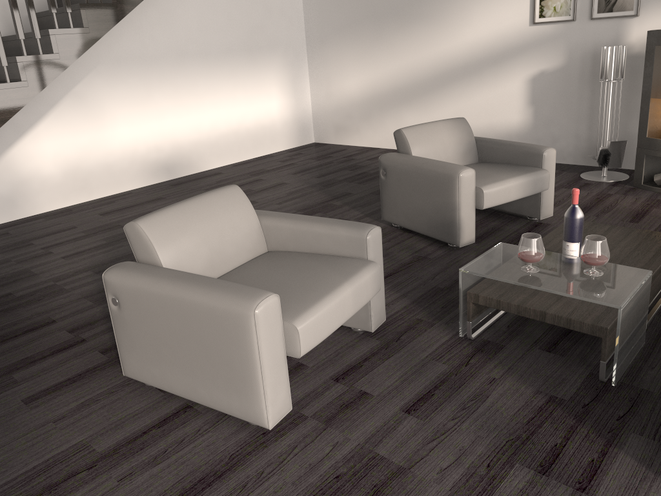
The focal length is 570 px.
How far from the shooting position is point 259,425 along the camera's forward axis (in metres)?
2.16

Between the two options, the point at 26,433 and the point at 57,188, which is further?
the point at 57,188

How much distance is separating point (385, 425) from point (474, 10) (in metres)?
4.99

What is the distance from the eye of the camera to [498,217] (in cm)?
428

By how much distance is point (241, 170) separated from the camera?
6570 millimetres

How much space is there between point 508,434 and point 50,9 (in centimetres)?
427

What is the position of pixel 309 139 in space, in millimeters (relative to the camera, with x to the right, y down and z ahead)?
(-291, -1201, 7927)

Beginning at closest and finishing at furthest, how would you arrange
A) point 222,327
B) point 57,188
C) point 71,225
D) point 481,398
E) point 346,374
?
point 222,327
point 481,398
point 346,374
point 71,225
point 57,188

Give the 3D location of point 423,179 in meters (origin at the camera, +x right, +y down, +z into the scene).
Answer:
(0.62, -0.30, 3.79)

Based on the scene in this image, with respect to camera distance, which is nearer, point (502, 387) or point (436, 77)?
point (502, 387)

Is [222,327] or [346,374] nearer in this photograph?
[222,327]

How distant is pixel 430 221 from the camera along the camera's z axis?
12.6 feet

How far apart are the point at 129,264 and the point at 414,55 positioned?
5.00 m

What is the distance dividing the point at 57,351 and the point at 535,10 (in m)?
5.02

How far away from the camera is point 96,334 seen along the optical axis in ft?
9.77

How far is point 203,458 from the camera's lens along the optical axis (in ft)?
6.62

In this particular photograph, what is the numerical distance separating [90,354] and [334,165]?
4080 millimetres

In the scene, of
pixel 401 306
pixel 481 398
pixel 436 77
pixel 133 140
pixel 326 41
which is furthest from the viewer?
pixel 326 41

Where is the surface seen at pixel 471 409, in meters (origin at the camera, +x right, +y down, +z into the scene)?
(0.53, 0.69, 2.16)

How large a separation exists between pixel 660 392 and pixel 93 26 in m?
4.51

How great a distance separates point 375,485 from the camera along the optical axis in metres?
1.84

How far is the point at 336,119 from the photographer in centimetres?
761

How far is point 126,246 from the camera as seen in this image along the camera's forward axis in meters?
4.30
